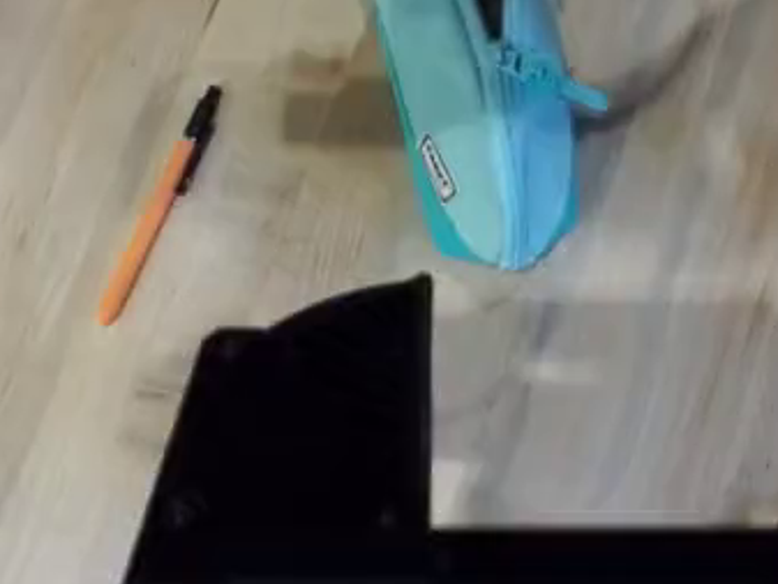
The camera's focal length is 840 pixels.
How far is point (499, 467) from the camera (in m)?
0.426
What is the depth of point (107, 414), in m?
0.458
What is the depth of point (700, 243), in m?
0.431
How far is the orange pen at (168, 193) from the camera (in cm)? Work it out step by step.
Real size: about 14.5 cm
Edges: (104, 323), (220, 90)
Size in pixels = sqrt((220 - 104)^2 + (323 - 90)^2) = 260 px
Distance from the camera = focal length * real size / size in pixels = 840 * 14.5 / 260 = 46.8 cm
